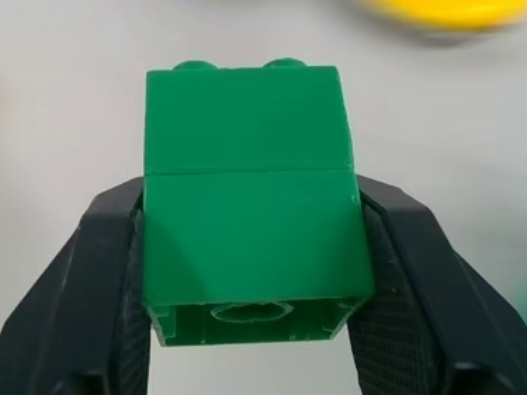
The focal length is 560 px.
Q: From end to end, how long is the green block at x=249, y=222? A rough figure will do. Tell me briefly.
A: Best guess, 48 mm.
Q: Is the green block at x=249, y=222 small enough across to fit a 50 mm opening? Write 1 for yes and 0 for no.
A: 1
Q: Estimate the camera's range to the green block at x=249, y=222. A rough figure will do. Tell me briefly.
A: The green block at x=249, y=222 sits about 82 mm away.
